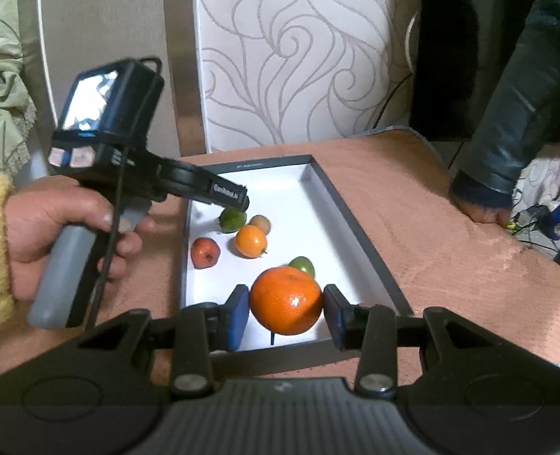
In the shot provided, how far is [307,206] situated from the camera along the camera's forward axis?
0.42 meters

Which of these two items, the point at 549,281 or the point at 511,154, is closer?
the point at 549,281

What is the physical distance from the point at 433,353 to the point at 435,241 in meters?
0.32

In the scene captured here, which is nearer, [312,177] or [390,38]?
[312,177]

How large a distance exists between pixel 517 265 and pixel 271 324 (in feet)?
1.11

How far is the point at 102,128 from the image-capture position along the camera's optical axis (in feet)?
0.53

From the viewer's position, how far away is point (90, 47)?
470 millimetres

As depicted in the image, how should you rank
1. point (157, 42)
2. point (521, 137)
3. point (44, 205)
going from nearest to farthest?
point (44, 205), point (521, 137), point (157, 42)

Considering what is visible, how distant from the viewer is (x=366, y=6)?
55.5cm

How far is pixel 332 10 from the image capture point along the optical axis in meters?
0.56

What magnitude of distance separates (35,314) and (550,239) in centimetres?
141.5

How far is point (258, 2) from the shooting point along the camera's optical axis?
52.8cm

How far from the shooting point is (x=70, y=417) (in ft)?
0.13

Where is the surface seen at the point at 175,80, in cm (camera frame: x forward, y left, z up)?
(54.3, 20.4, 28.2)

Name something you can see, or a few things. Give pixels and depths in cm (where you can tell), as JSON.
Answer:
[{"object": "red fruit", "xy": [205, 253], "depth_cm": 30.9}, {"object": "counter", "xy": [471, 268], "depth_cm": 31.0}, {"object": "tray", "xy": [360, 236], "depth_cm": 31.0}, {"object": "small green fruit", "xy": [304, 265]}, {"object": "small orange fruit", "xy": [251, 241], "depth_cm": 32.3}, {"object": "tangerine", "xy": [286, 306], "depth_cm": 13.2}]

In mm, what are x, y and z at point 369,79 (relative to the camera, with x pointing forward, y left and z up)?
(659, -209, 342)

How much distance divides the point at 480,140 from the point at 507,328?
0.27 meters

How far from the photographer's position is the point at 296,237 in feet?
1.20
